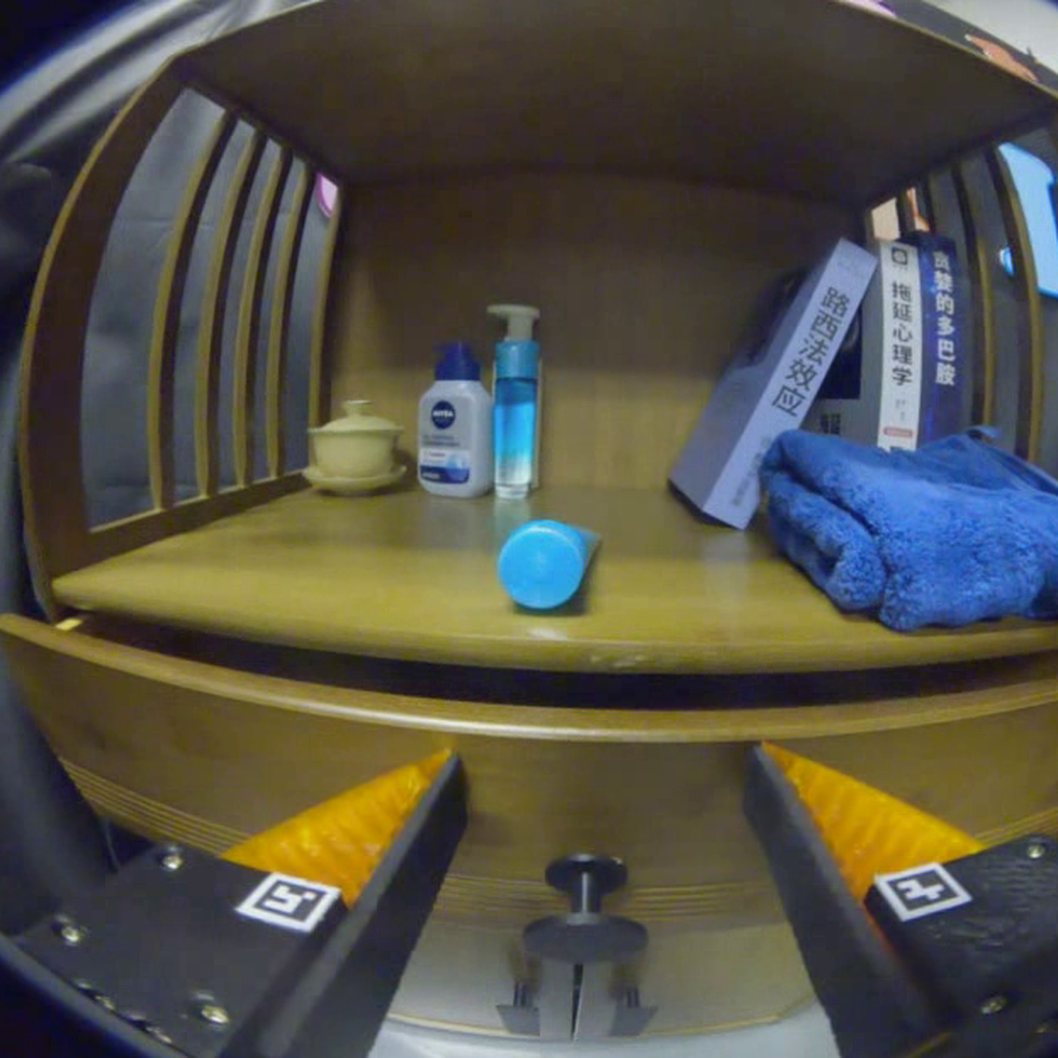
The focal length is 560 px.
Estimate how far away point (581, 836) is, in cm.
15.0
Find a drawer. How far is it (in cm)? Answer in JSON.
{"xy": [595, 768], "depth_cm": 14.4}
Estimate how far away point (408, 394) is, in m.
0.498
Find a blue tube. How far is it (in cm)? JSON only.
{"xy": [545, 562], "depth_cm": 19.8}
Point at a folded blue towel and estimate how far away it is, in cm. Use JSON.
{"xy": [951, 530], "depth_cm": 18.6}
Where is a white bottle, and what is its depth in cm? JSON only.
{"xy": [454, 435], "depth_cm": 42.2}
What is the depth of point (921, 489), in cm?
20.7
